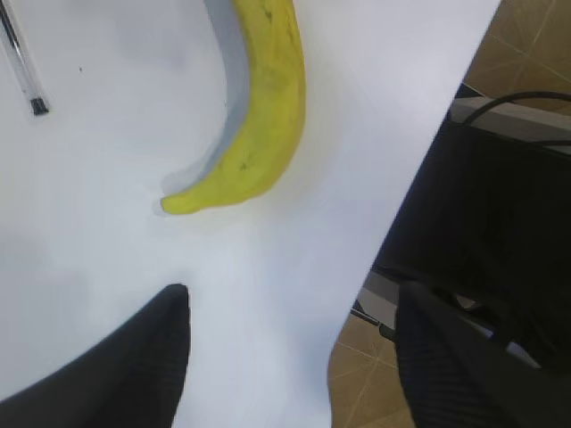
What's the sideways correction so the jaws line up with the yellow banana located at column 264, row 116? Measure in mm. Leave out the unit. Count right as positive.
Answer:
-15
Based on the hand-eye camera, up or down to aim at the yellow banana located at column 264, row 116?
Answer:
up
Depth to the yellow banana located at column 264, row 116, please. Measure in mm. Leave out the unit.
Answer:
247
